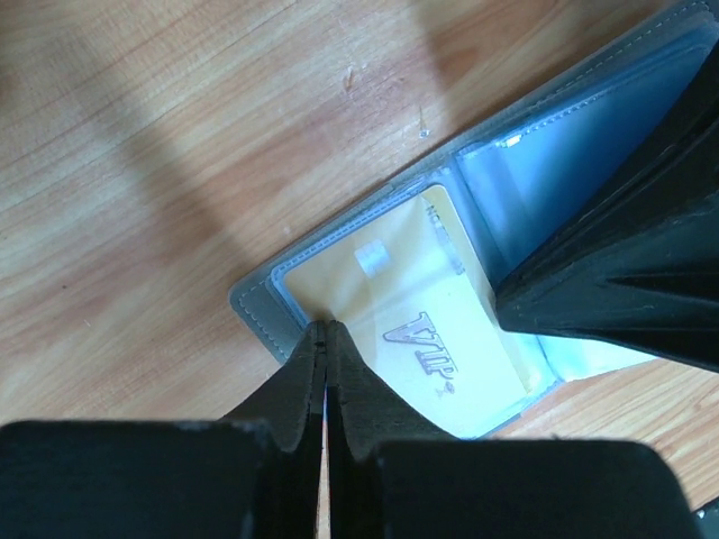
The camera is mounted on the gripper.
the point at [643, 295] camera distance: 12.4 cm
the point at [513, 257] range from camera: 15.3 cm
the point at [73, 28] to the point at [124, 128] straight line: 2.3 cm
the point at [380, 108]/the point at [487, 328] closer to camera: the point at [380, 108]
